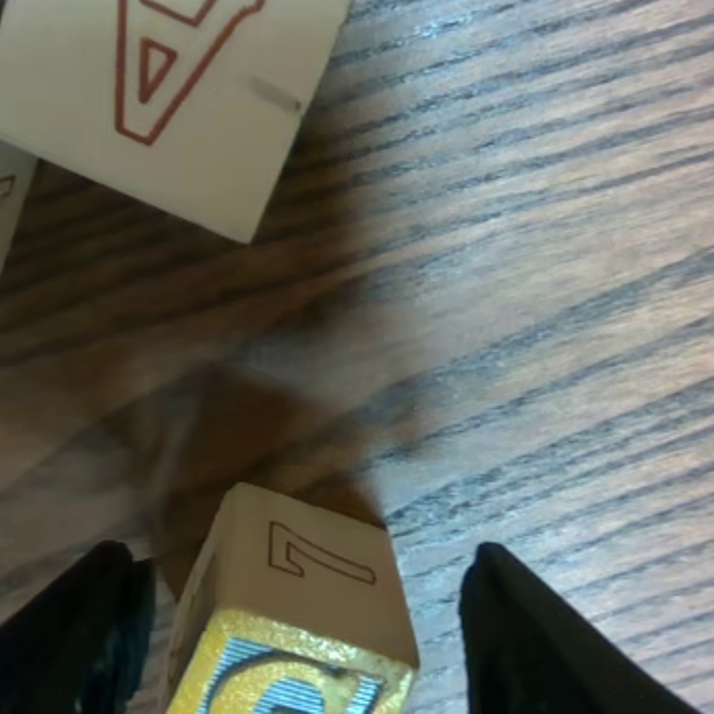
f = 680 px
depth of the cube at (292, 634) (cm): 8.5
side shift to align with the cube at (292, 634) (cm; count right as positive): 0.2
